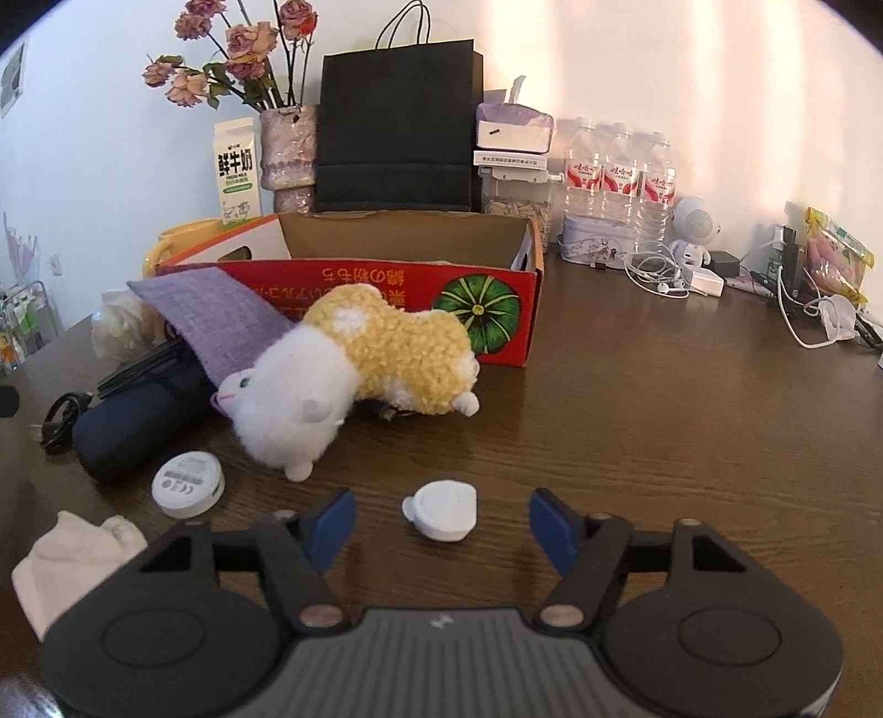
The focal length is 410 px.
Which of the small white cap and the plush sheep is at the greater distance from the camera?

the plush sheep

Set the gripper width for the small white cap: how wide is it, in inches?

1.3 inches

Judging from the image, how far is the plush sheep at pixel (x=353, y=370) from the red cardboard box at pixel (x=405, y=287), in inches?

3.6 inches

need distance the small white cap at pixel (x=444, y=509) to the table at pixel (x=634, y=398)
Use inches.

6.7 inches

